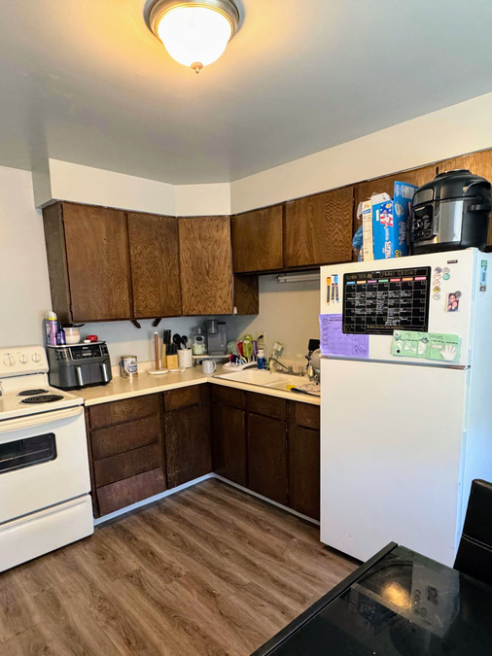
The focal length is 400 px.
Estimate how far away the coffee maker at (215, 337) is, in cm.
357.0
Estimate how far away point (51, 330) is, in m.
2.773
